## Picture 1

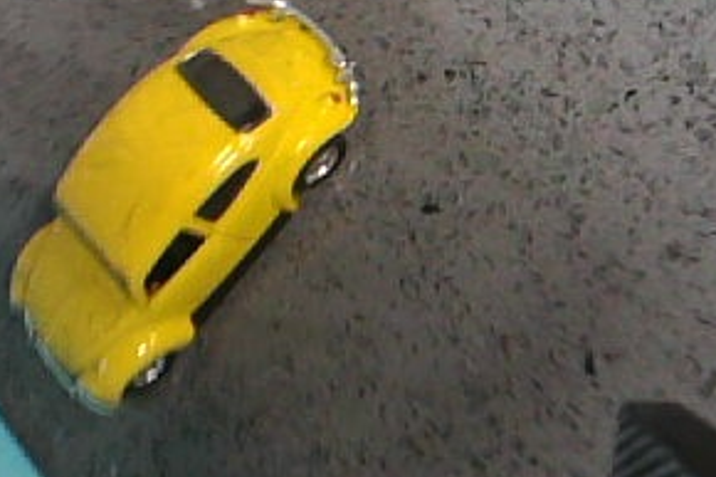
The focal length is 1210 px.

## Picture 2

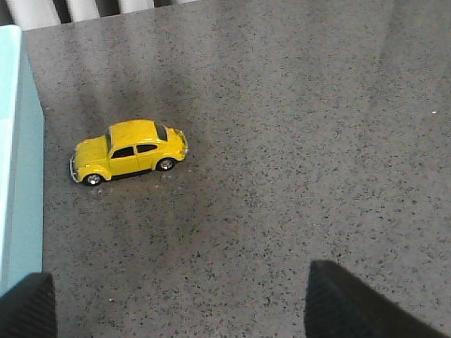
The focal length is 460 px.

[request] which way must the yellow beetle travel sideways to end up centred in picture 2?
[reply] Right.
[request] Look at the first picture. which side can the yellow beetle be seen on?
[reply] Left.
